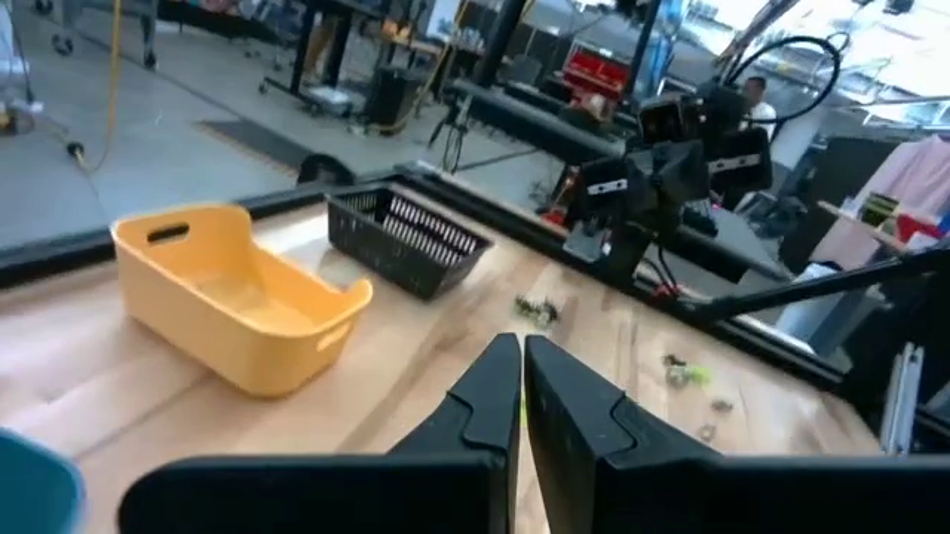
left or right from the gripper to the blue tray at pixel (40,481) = Left
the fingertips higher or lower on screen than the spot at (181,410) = Higher
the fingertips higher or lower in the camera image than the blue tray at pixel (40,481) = Higher
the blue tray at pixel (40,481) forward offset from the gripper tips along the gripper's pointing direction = 0.034 metres
